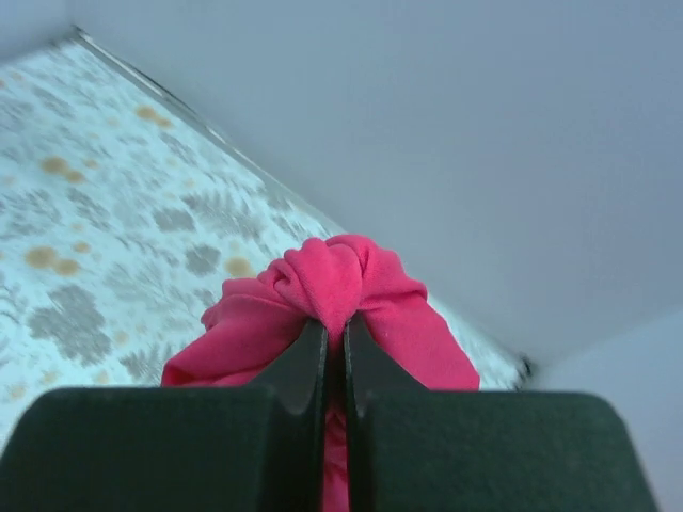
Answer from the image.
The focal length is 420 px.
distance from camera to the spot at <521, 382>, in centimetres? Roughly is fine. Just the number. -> 76
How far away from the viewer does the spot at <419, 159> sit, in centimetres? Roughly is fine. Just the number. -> 63
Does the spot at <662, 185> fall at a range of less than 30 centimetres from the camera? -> no
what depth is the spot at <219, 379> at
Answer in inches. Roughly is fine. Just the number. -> 5
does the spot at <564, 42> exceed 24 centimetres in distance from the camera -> yes
